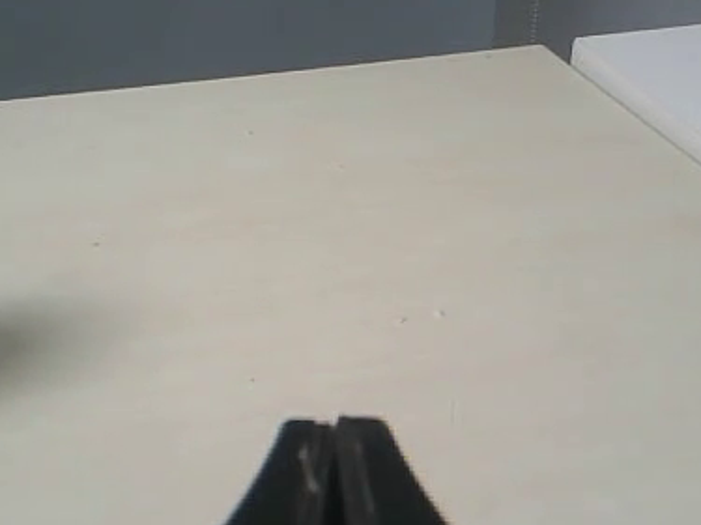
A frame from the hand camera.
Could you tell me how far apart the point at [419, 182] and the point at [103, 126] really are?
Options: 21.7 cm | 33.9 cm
21.7 cm
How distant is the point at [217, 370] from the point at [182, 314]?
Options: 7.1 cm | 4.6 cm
4.6 cm
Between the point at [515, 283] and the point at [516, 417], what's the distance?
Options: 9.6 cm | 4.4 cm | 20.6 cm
9.6 cm
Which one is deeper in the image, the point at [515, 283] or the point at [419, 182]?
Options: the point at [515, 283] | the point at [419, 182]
the point at [419, 182]
